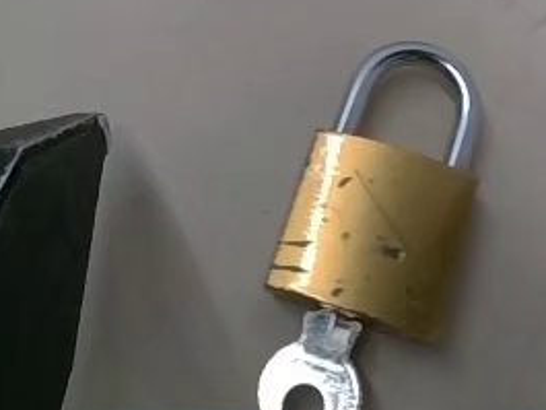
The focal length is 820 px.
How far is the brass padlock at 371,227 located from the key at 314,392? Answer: 0.023m
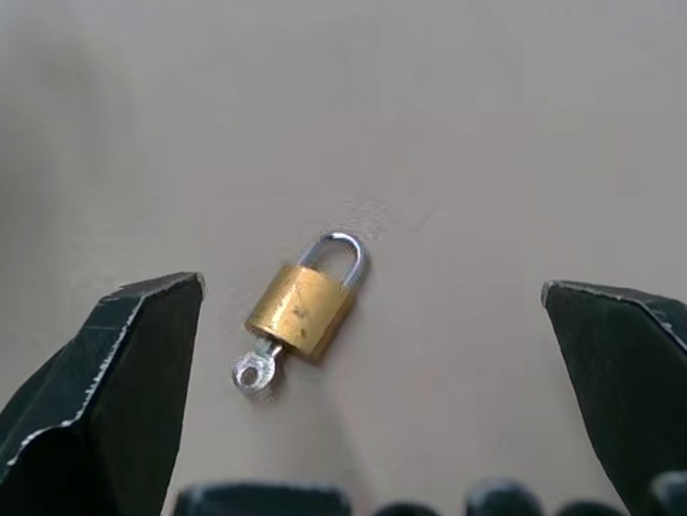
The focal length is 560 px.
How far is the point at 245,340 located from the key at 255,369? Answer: 0.010m
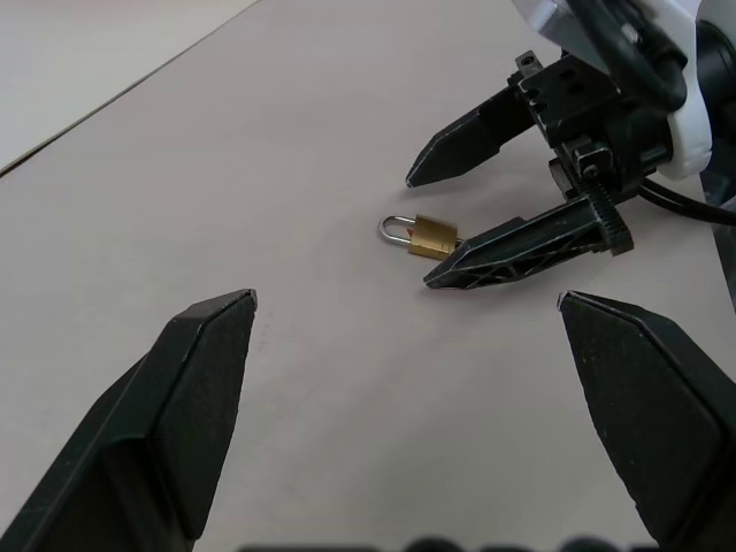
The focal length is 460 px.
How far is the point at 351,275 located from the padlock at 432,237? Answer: 0.046m
